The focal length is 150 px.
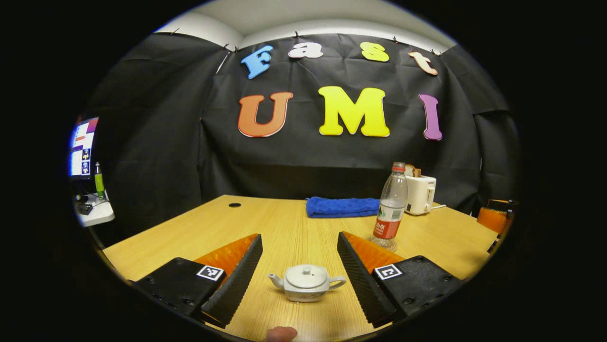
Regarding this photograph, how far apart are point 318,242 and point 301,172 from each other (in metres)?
0.413

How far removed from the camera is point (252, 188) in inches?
29.07

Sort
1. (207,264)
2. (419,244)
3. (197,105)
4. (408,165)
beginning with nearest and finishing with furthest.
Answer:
1. (207,264)
2. (419,244)
3. (408,165)
4. (197,105)

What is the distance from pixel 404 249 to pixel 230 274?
1.174 ft

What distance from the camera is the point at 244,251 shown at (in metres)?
0.103

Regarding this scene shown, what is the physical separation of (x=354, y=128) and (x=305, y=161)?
0.955 ft

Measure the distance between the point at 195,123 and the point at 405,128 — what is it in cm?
114.9

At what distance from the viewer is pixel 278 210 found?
554mm

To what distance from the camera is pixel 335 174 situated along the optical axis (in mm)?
678

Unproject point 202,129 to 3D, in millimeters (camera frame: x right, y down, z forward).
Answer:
(-592, -304, 726)

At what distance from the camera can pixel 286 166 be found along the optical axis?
0.699 meters

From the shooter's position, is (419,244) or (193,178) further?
(193,178)

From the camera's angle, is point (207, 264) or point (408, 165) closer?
point (207, 264)

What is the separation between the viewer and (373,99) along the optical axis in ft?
2.006

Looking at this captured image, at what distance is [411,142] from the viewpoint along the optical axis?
23.70 inches

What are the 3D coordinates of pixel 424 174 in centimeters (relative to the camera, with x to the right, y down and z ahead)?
(65.6, -0.5, 61.6)

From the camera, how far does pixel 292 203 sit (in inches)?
25.44

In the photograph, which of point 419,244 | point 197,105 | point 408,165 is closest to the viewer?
point 419,244

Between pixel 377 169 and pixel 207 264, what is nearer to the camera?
pixel 207 264

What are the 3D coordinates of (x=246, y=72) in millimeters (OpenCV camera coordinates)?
(-364, -760, 725)

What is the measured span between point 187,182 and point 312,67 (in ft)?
3.284

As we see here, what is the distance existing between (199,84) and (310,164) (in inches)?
36.01

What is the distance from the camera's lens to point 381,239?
27.0 cm
